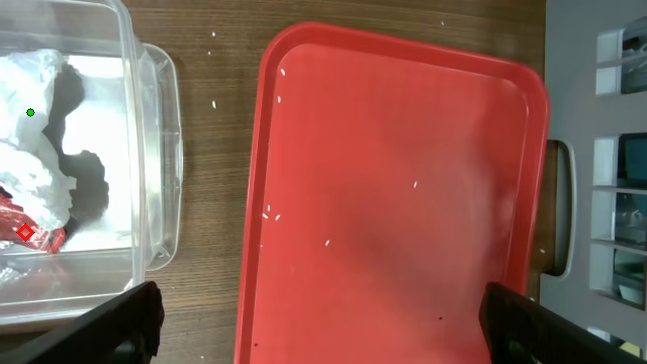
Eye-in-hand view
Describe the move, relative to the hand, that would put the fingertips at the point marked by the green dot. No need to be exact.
Shift 21 cm left, 2 cm up and 16 cm forward.
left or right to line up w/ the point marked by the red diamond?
I'd say left.
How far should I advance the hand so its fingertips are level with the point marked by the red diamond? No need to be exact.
14 cm in the pointing direction.
